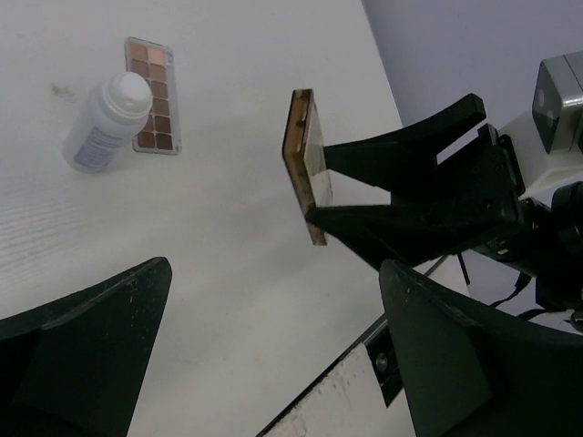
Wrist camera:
Depth reading at the surface at (53, 208)?
It's roughly 0.328m from the lens.

Work out how much farther the surface at (347, 34) lies from the camera than the surface at (566, 236) does.
0.434m behind.

When you look at this photo, can you tell me which of the two, the surface at (234, 269) or the surface at (110, 180), is positioned farther away from the camera that took it?
The surface at (234, 269) is the more distant one.

